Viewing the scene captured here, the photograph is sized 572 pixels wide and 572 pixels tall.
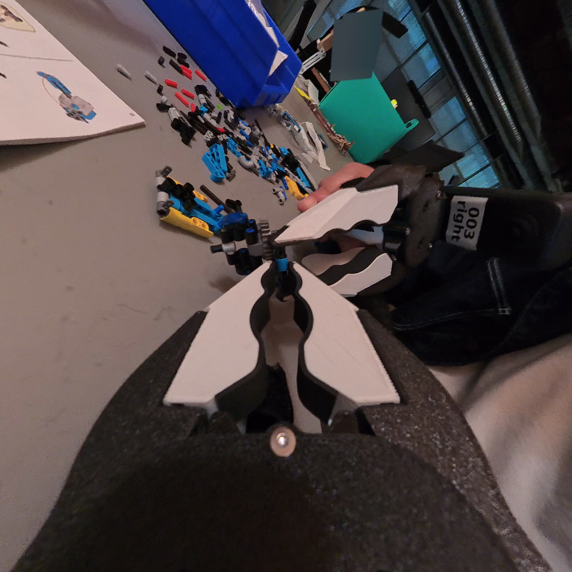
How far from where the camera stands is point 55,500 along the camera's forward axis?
8.5 centimetres

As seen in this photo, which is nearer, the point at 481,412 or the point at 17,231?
the point at 17,231

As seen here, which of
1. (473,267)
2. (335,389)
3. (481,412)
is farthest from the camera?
(473,267)

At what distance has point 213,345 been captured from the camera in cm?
7.9

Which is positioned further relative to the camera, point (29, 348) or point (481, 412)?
point (481, 412)

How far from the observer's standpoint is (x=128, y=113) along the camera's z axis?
20.0cm

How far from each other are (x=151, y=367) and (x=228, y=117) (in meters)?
0.382

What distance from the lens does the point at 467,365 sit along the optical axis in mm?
328

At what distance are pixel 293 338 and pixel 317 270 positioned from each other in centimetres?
7.0

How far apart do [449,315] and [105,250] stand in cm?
38.6

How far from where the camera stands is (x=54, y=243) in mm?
122

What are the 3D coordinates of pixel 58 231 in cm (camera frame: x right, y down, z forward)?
(-11.9, -2.9, 12.6)

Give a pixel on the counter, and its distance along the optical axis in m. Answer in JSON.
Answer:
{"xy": [77, 278], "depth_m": 0.122}

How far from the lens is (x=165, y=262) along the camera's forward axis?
164 mm

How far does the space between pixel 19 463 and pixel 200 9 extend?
490 mm

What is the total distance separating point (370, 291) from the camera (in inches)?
7.63

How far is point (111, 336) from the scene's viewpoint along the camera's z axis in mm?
121

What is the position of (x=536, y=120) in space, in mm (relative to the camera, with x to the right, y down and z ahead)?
(3695, -2445, 3546)
